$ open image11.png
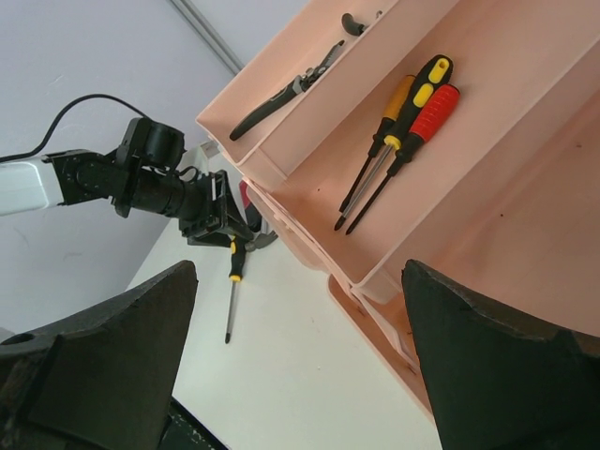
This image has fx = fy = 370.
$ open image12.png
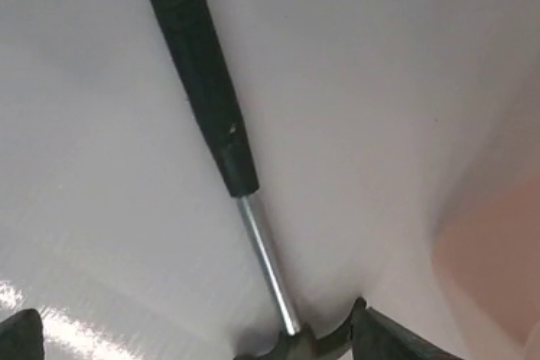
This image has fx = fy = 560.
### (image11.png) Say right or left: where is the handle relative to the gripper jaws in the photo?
right

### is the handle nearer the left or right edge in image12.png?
left

